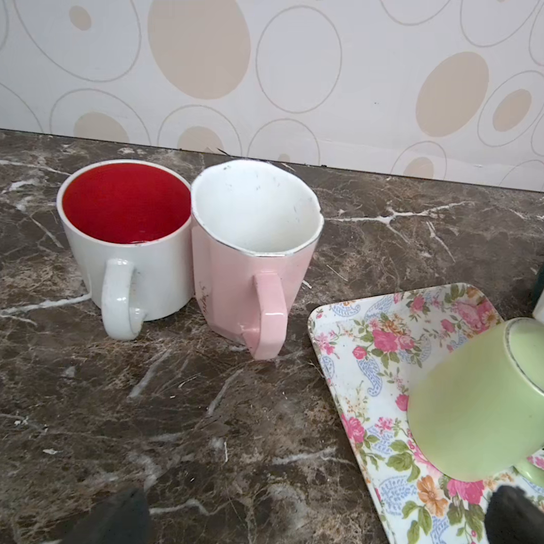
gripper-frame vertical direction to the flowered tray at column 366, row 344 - down
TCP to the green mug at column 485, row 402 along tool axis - 10.6 cm
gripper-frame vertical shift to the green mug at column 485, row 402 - 5.8 cm down
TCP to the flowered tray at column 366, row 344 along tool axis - 20.5 cm
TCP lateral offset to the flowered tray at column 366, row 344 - 4.5 cm to the right
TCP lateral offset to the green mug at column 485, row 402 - 10.5 cm to the right
